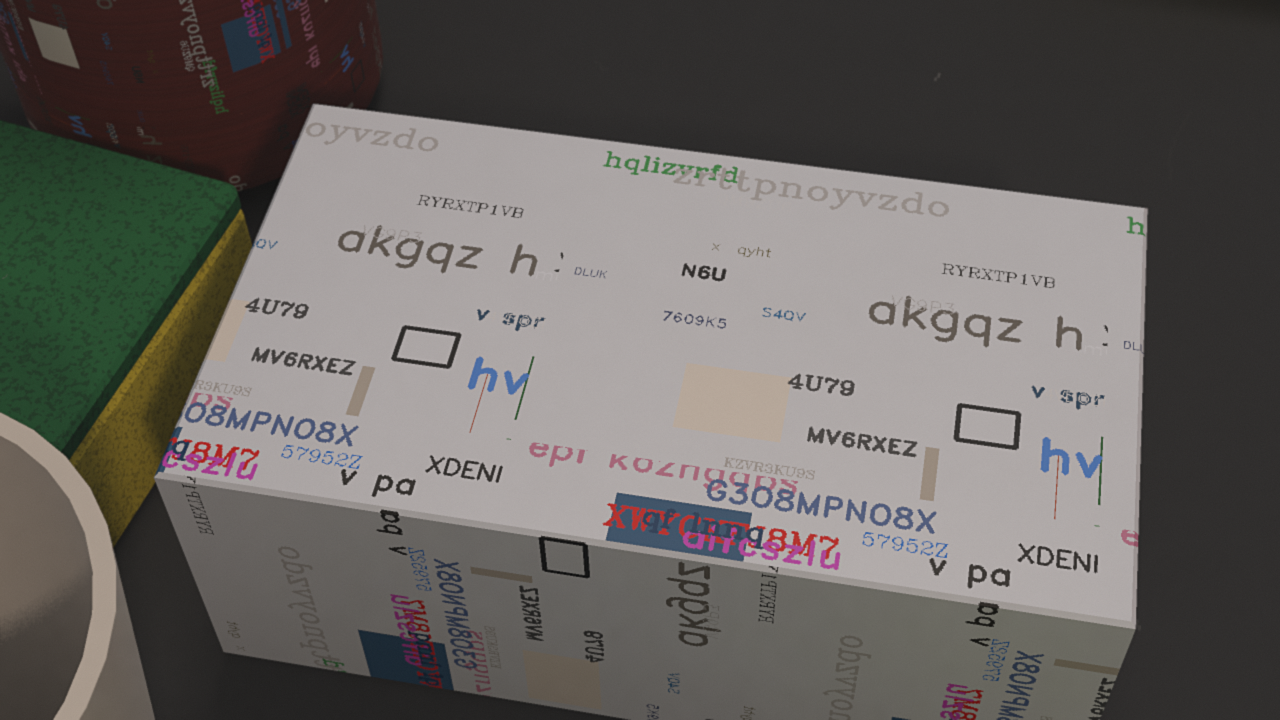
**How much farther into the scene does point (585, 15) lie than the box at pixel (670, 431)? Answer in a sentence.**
It's 15.7 cm deeper.

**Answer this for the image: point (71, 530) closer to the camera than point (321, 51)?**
Yes

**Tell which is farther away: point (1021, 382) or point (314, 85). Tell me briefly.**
Point (314, 85), I'd say.

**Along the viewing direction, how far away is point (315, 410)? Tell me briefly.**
31.5 cm or so.

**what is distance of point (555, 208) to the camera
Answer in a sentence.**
It's about 34.4 cm away.

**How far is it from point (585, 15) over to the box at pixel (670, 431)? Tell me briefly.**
Just about 18.7 cm.

